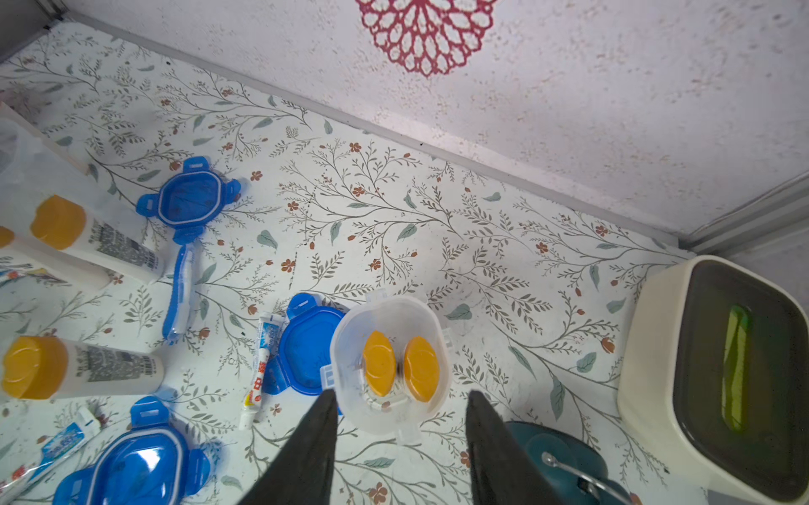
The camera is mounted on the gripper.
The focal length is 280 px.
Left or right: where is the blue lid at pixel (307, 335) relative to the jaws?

left

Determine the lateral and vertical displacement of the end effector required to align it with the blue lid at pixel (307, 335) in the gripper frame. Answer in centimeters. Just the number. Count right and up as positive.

(-10.8, -13.8)

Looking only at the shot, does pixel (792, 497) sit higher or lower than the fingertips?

lower

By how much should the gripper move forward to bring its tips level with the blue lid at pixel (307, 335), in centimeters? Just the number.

18.1

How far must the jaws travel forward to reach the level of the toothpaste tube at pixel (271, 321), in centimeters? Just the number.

18.7

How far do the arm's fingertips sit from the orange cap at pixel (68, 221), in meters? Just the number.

0.328

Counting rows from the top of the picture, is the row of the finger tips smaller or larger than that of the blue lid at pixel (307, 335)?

larger

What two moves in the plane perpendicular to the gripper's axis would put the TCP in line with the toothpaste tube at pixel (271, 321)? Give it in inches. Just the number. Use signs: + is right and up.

(-5.9, -4.9)

